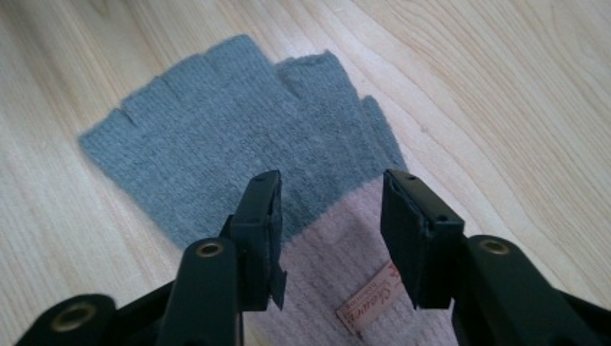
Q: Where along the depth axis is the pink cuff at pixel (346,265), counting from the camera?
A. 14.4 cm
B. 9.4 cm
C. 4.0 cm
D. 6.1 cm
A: A
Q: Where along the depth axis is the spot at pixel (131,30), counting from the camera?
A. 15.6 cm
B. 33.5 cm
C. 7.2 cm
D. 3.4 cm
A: A
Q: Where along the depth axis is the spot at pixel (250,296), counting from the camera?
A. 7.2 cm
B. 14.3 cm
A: A
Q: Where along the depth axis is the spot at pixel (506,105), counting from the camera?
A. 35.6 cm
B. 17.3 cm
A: B
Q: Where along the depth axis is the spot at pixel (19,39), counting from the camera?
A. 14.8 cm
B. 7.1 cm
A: A
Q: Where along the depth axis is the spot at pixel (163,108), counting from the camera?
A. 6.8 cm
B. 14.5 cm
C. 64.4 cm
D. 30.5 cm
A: B
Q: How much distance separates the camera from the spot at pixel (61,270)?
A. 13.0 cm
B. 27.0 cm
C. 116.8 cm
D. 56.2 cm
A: A
